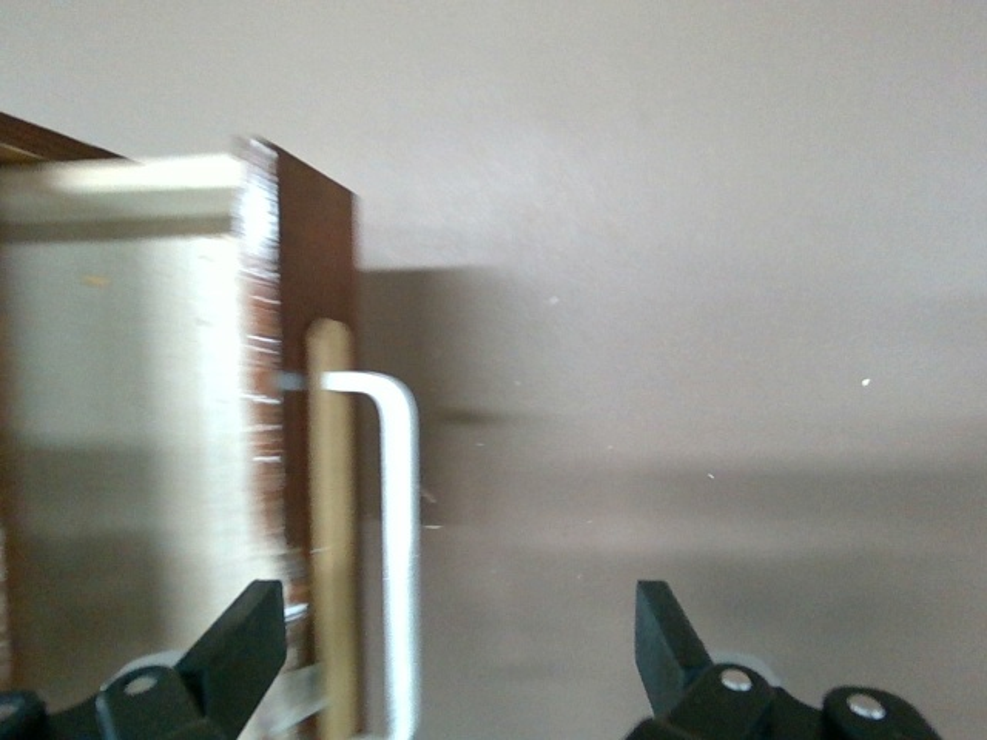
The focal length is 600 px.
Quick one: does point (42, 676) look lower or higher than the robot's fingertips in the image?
lower
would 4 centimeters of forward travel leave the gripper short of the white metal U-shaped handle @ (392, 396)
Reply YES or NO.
YES
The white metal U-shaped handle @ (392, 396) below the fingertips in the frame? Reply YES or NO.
NO
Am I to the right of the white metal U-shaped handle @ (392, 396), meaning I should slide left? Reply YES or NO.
YES
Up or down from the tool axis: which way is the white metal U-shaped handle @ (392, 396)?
up
